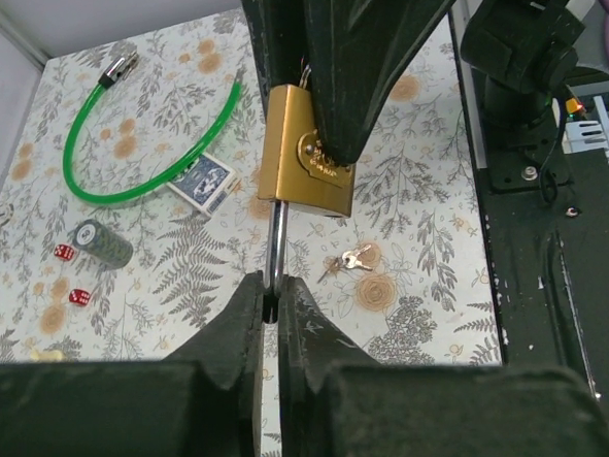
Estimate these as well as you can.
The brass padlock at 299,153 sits 11.7 cm from the camera.
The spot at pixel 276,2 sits 12.1 cm from the camera.
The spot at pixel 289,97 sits 11.6 cm from the camera.
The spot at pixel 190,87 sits 66.4 cm from the camera.
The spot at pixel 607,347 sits 37.6 cm from the camera.
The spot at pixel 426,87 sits 54.2 cm from the camera.
